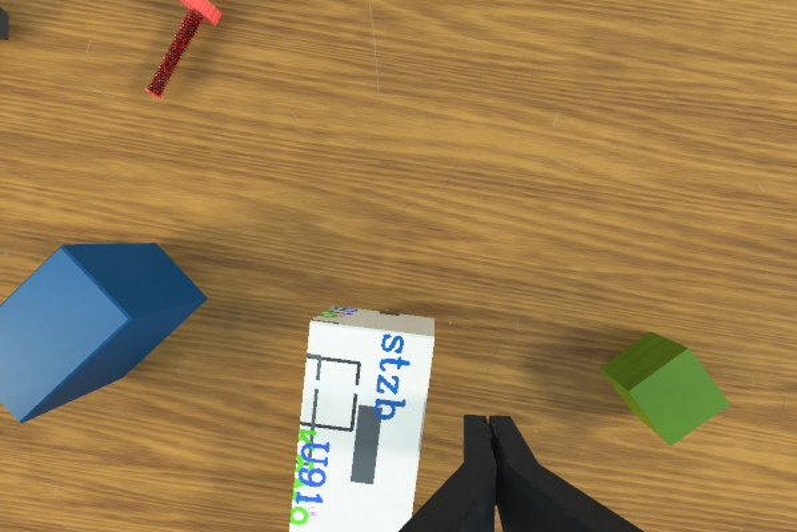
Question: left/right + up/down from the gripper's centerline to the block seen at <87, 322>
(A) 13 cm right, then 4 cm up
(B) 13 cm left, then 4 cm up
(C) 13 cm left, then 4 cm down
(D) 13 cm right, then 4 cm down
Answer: (B) 13 cm left, then 4 cm up

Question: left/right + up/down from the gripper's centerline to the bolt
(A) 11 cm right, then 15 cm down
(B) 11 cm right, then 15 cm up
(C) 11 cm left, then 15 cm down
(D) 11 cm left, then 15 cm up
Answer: (D) 11 cm left, then 15 cm up

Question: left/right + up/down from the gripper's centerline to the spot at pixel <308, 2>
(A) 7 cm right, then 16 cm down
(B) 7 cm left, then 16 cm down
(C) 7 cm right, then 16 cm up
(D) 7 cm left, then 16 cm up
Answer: (D) 7 cm left, then 16 cm up

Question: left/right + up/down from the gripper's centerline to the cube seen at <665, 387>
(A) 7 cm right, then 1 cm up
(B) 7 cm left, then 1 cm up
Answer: (A) 7 cm right, then 1 cm up

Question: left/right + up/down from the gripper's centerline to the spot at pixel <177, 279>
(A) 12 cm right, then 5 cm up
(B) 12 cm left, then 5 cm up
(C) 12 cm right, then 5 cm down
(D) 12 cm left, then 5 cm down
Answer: (B) 12 cm left, then 5 cm up

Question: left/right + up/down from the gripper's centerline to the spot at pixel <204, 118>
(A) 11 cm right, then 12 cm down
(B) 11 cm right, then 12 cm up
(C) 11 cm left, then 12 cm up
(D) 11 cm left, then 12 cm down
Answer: (C) 11 cm left, then 12 cm up

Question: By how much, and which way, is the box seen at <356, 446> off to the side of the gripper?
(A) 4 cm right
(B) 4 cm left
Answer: (B) 4 cm left

